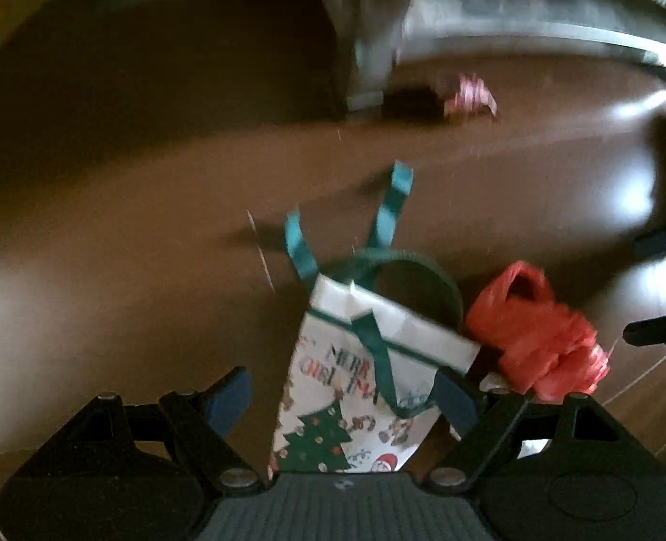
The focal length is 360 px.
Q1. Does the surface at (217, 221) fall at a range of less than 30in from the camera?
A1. yes

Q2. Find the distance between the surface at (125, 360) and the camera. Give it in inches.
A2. Roughly 10in from the viewpoint.

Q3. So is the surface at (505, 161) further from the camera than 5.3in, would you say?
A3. yes

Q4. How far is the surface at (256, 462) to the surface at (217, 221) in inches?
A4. ~8in

